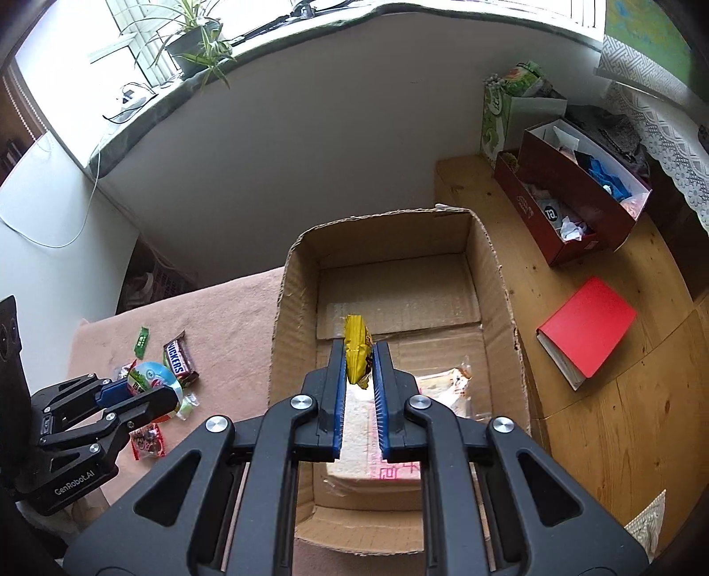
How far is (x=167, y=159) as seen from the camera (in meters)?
0.528

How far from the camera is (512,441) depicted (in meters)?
0.059

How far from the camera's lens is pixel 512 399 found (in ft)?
0.504

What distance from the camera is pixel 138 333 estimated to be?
12.48 inches

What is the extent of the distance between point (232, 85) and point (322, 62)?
0.197 m

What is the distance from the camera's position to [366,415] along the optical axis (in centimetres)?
18.0

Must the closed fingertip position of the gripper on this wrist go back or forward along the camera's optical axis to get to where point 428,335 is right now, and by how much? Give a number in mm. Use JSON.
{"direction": "forward", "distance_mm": 103}

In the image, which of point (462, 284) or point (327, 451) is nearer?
point (327, 451)

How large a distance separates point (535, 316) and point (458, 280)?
32.8 centimetres

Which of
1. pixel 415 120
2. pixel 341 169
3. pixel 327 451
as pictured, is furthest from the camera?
pixel 341 169

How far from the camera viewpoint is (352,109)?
54.3cm

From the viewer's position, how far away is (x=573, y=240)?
0.405 m

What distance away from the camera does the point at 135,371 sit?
0.134 meters

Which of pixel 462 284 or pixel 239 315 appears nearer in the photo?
pixel 462 284

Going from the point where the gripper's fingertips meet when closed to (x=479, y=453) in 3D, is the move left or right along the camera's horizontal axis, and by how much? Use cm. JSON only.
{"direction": "right", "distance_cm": 3.7}

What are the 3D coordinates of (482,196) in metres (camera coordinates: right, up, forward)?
(0.315, 0.207, 0.611)

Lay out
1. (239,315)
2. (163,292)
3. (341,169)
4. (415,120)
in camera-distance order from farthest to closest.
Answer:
(163,292) → (341,169) → (415,120) → (239,315)

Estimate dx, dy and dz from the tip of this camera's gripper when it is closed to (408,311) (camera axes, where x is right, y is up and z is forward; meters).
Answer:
(0.047, 0.008, 0.116)

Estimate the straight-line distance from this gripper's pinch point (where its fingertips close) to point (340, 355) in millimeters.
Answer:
22

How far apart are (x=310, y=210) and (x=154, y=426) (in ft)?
2.295

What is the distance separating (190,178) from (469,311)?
725 millimetres

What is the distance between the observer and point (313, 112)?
534mm

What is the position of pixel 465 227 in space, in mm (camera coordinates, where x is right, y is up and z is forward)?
(98, 47, 229)

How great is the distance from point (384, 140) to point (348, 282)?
512 millimetres

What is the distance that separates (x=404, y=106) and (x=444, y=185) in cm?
24.0

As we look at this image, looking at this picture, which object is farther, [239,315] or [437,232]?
[239,315]

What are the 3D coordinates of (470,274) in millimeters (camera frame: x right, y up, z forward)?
(109, 5, 246)
